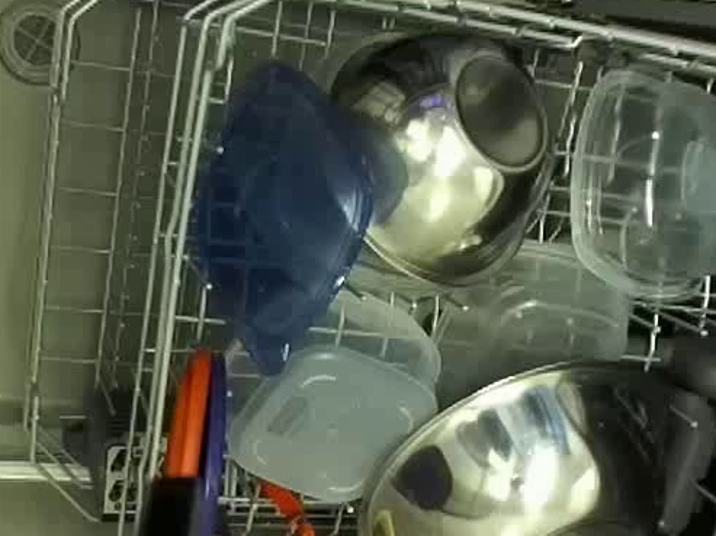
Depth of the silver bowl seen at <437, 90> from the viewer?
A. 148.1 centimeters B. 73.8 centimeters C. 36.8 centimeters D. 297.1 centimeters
B

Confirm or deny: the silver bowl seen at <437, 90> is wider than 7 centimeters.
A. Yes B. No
A

